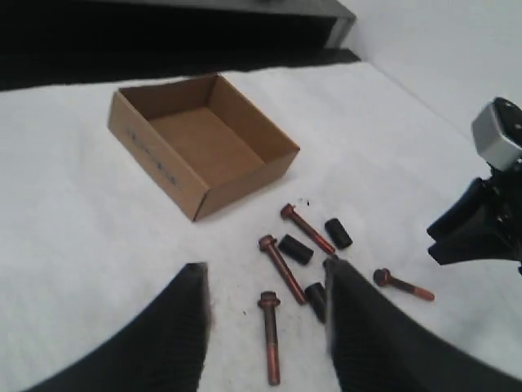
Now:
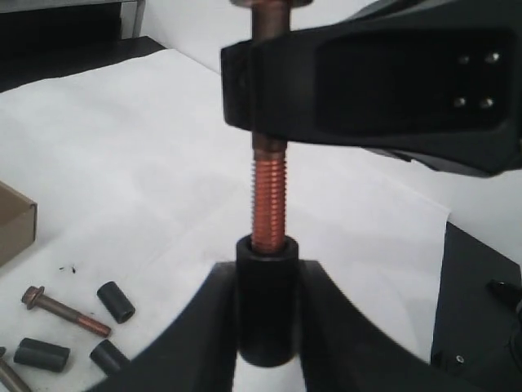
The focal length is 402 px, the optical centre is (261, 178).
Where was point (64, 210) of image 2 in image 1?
[299, 162]
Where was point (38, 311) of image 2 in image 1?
[289, 222]
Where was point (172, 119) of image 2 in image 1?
[369, 118]
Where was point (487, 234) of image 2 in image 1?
out of view
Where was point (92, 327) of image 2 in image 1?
[323, 244]
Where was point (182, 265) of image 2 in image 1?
[380, 228]
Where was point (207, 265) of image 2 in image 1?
[399, 235]
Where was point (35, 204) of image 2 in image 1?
[298, 149]
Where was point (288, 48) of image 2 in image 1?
moved
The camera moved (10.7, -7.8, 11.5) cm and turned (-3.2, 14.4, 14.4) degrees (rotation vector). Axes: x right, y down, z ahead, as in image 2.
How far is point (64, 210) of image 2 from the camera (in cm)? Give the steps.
Same point in image 1: (299, 162)
Lens distortion: small
With the camera's turn undone = (299, 162) rotated by (3.2, -14.4, -14.4) degrees = (190, 143)
Shift in x = 190 - 64 = 126 px
Pixels from centre = 190 - 261 = -71 px
Depth = (focal length × move right - pixels from centre × move ahead) / shift = (402 × 10.7 - (-71) × 11.5) / 126 = (4301.4 - (-816.5)) / 126 = 5117.9 / 126 = 40.6 cm
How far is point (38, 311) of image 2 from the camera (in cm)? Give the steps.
Same point in image 1: (289, 222)
Lens distortion: small
With the camera's turn undone = (289, 222) rotated by (3.2, -14.4, -14.4) degrees = (196, 204)
Shift in x = 196 - 38 = 158 px
Pixels from centre = 196 - 261 = -65 px
Depth = (focal length × move right - pixels from centre × move ahead) / shift = (402 × 10.7 - (-65) × 11.5) / 158 = (4301.4 - (-747.5)) / 158 = 5048.9 / 158 = 32.0 cm
